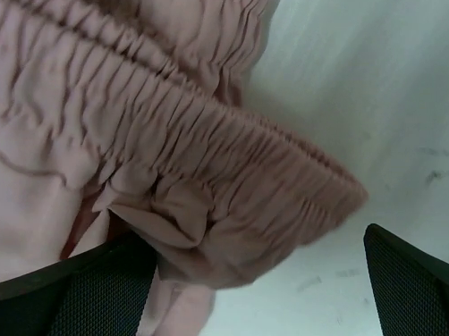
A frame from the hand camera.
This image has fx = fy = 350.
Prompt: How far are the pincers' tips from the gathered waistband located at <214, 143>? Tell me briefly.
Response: From the fingertips, the distance to the gathered waistband located at <214, 143> comes to 0.048 m.

